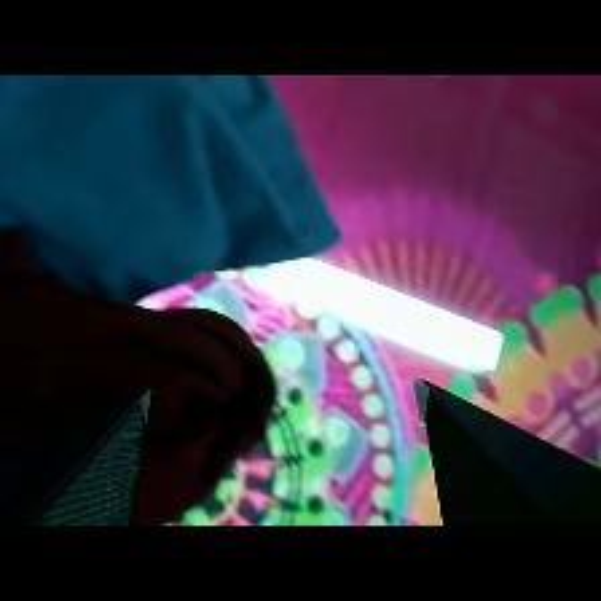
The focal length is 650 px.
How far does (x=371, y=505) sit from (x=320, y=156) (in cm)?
25.5

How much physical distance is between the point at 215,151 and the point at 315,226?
8.8 centimetres

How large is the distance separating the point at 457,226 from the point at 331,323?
12.7 centimetres

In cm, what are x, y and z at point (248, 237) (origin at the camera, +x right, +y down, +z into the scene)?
(-2.2, -5.1, 44.3)

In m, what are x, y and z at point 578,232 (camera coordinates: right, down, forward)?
(0.243, -0.065, 0.526)

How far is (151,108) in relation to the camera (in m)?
0.407

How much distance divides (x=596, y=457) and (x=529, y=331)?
0.118m

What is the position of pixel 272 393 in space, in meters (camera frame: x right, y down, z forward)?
(-0.006, 0.057, 0.446)

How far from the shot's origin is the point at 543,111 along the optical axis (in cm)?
52.1

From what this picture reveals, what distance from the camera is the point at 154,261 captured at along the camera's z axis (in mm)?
417

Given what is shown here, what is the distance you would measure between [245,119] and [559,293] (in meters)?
0.285

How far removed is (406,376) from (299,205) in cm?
14.9

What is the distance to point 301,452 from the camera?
453mm

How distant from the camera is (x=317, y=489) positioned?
1.494ft

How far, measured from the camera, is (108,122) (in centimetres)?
39.9

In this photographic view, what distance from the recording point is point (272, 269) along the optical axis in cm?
45.1

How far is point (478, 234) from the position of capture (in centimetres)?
49.9

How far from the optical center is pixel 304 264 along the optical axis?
1.502ft
